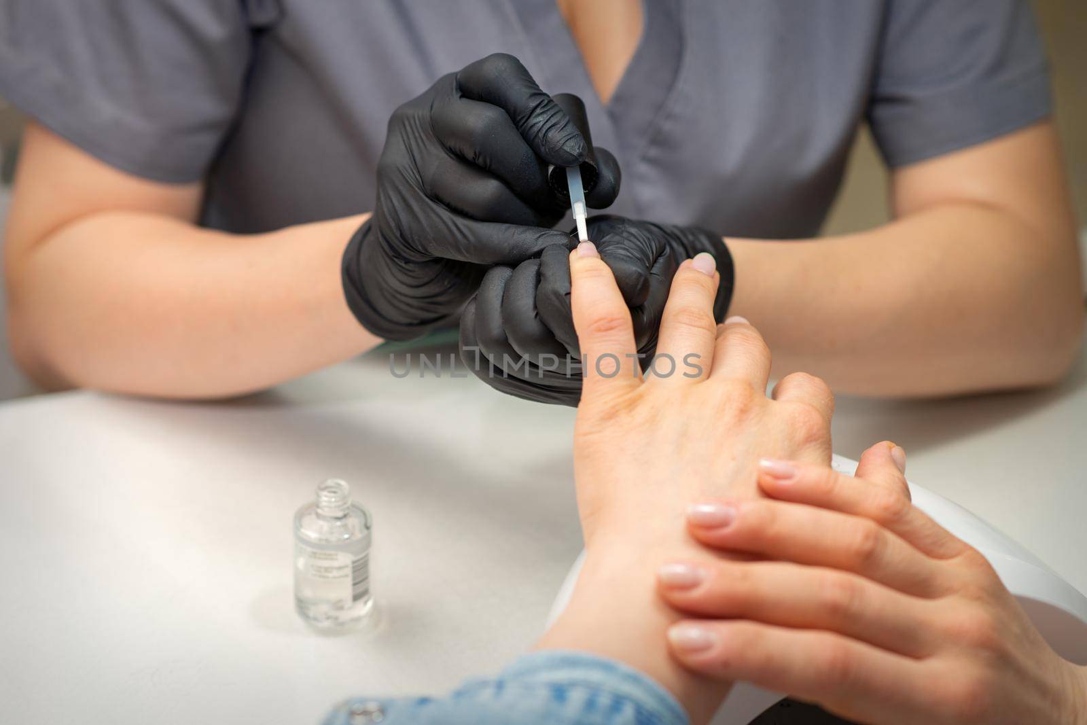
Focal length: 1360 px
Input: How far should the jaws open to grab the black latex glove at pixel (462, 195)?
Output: About 8.2 cm
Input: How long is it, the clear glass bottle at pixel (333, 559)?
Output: About 6.5 cm
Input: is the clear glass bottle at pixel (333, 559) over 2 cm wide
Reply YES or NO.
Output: YES
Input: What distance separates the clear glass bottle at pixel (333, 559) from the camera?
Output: About 58.2 cm
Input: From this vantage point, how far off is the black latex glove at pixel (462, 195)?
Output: About 57.4 cm
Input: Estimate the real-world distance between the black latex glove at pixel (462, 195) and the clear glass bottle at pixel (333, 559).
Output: About 16.5 cm
